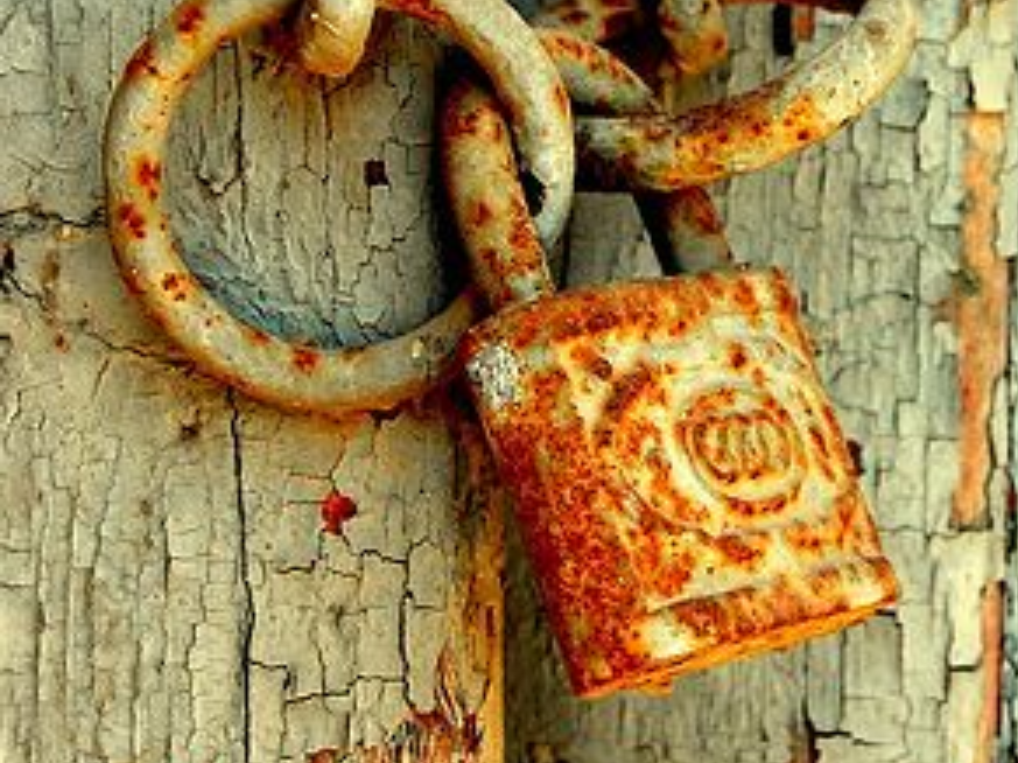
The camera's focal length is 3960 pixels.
Question: From the camera, how far is the metal ring at 152,218? In cm, please.
Answer: 46.8 centimeters

Question: Tell me how far into the scene the rusty padlock at 655,449 sits, measured from the camera. In cm, please.
Answer: 47.4 centimeters

Question: Say the depth of the point at 946,484. In cm, please.
Answer: 54.0 centimeters

